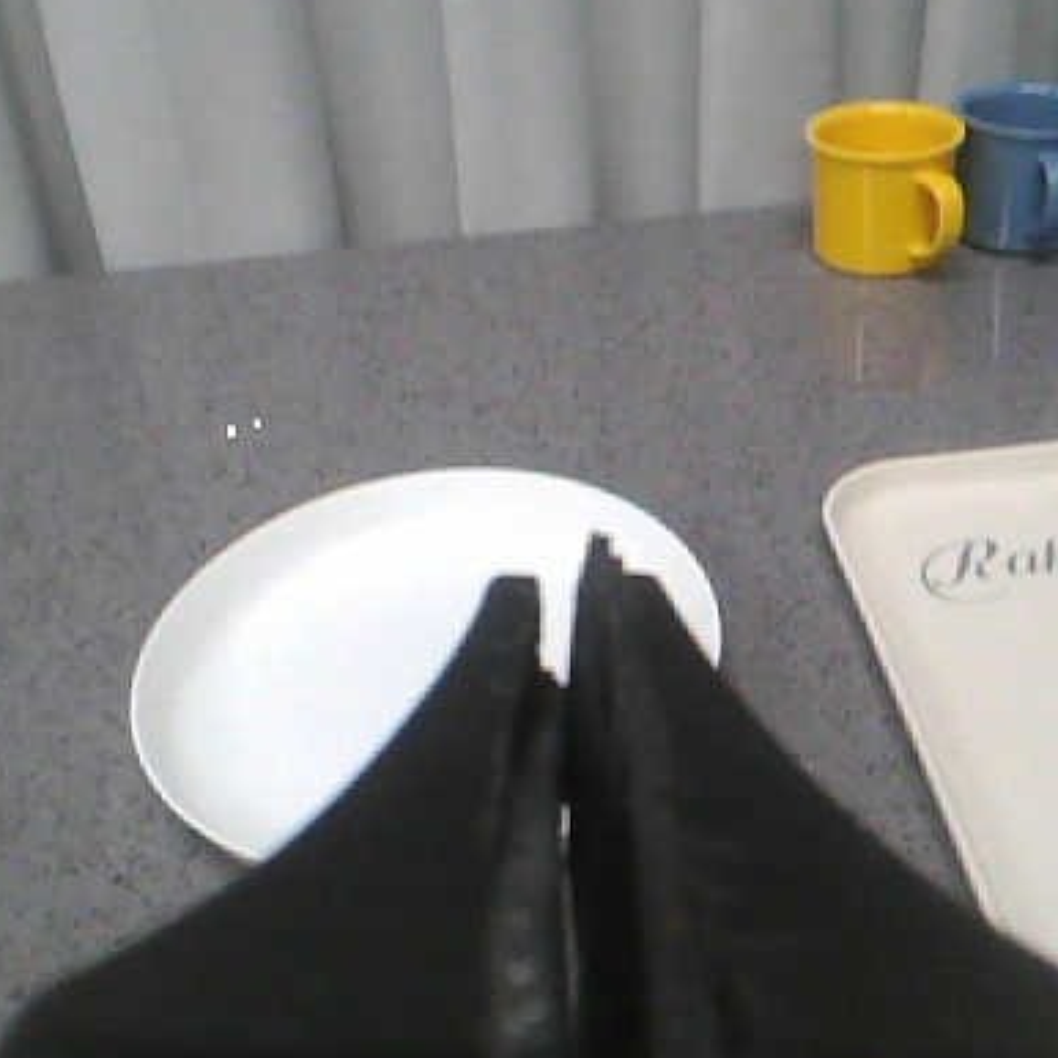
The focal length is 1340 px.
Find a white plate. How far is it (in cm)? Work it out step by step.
Pixel: (319, 659)
Edge pixels: (135, 744), (658, 519)
Size in pixels = sqrt((658 - 135)^2 + (744 - 519)^2) = 569 px
True size: about 18.5 cm
Distance = focal length * true size / size in pixels = 1340 * 18.5 / 569 = 43.6 cm
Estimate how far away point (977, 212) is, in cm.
67.4
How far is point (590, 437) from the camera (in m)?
0.56
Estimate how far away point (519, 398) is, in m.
0.59
